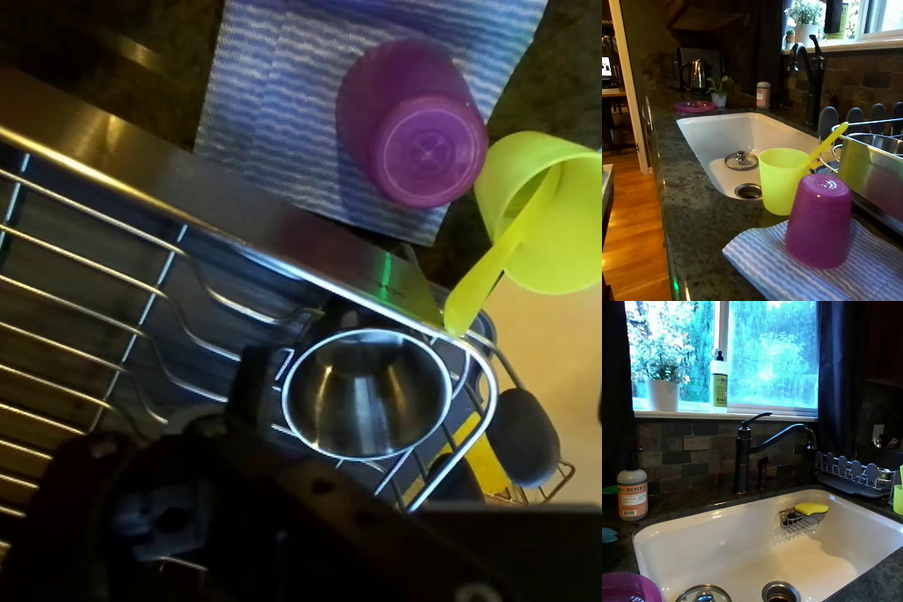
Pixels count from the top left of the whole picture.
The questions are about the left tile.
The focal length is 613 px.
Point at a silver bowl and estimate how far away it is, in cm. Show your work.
Location: (366, 401)
Endpoints: (280, 394), (451, 394)
Apparent size = 451 − 280 = 171 px
Real size ≈ 9.1 cm
Depth = focal length × real size ÷ apparent size = 613 × 9.1 ÷ 171 = 32.6 cm
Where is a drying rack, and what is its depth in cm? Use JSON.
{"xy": [130, 159], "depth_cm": 27.1}
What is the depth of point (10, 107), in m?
0.255
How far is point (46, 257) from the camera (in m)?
0.353
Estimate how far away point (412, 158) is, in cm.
28.4
